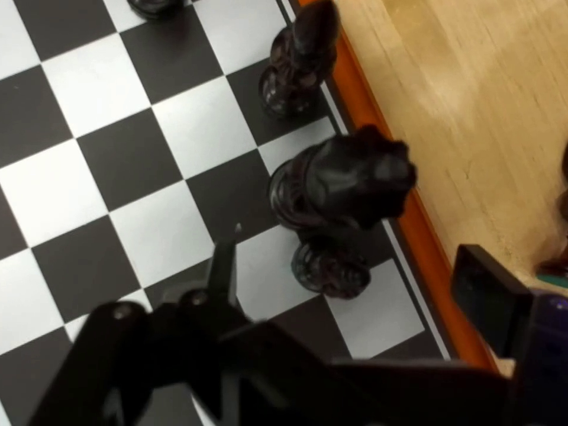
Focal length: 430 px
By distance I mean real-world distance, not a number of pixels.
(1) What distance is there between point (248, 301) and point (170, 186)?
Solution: ~6.8 cm.
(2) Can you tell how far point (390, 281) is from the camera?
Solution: ~22.3 cm.
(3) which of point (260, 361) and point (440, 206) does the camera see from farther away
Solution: Point (440, 206).
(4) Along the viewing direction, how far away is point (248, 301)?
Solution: ~21.3 cm.
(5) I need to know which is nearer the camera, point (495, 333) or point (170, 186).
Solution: Point (495, 333).
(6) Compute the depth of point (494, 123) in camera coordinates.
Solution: ~25.6 cm.
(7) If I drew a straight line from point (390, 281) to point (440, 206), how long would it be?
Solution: ~5.8 cm.
